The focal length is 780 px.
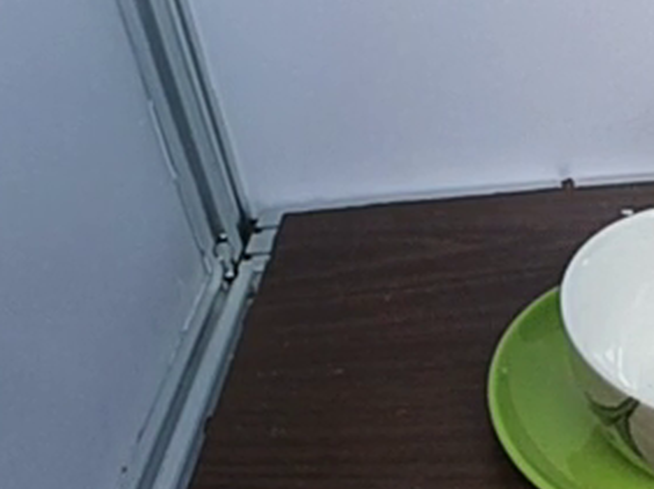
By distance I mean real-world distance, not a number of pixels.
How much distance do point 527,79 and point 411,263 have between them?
0.137 m

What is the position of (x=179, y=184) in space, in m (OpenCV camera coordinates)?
(-0.093, -0.038, 0.486)

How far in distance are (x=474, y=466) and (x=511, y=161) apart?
0.241 metres

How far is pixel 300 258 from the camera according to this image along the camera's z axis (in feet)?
1.425

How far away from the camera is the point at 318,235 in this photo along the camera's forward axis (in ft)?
1.484

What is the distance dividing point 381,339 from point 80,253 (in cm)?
15.0

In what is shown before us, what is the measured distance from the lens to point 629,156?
1.510ft

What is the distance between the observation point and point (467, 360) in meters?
0.337

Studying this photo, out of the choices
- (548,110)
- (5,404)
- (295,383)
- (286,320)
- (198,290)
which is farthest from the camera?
(198,290)

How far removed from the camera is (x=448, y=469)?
288 millimetres

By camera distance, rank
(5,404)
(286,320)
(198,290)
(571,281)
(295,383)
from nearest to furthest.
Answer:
(571,281) < (5,404) < (295,383) < (286,320) < (198,290)

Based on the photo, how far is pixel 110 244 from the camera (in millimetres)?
393

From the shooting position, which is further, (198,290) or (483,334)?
(198,290)

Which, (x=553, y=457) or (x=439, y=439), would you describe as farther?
(x=439, y=439)

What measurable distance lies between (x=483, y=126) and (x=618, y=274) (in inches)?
8.42

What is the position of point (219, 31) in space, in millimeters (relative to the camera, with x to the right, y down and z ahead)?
(-65, -130, 462)

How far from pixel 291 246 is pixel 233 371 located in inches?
4.17

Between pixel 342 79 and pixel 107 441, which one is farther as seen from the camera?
pixel 342 79

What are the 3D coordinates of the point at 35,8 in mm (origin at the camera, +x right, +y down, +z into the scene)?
(-136, -112, 339)

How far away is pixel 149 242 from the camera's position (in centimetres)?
43.9

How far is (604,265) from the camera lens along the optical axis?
0.269m

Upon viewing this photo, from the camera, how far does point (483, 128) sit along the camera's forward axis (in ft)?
1.538

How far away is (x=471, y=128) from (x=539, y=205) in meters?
0.069
